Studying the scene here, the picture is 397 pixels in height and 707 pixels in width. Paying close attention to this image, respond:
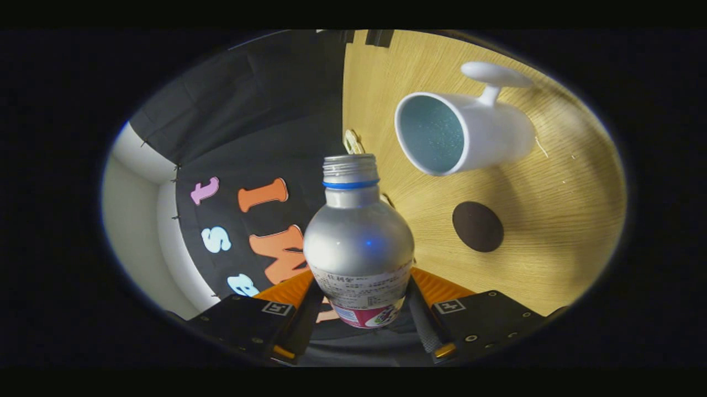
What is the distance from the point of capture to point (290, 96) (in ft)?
2.034

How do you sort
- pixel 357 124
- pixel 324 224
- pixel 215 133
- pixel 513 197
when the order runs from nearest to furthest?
pixel 324 224
pixel 513 197
pixel 357 124
pixel 215 133

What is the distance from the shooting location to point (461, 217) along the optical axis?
0.220m

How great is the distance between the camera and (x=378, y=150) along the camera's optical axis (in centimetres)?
41.6

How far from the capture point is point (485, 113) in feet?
0.228

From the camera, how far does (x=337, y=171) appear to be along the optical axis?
0.082 metres

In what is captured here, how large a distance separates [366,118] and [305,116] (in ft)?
1.817

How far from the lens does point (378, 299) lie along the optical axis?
3.52 inches

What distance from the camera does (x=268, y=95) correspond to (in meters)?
0.566

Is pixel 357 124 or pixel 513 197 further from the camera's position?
pixel 357 124

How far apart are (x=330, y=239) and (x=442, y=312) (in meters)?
0.066

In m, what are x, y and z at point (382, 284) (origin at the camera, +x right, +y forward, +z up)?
(0.013, 0.084, -0.047)

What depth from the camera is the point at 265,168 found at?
31.22 inches

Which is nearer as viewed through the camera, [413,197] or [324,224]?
[324,224]

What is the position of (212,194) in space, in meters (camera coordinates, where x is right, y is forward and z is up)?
(-0.769, 0.737, 0.066)

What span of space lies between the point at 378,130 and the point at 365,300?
0.370 m

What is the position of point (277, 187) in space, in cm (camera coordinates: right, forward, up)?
(-38.0, 79.1, 10.1)

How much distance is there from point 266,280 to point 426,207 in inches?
31.52

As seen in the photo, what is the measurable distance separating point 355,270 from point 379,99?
341 millimetres

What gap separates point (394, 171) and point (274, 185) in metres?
0.627

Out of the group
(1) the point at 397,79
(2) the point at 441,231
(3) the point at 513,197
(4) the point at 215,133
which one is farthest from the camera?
(4) the point at 215,133

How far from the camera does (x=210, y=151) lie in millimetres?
726

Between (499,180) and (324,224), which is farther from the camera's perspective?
(499,180)
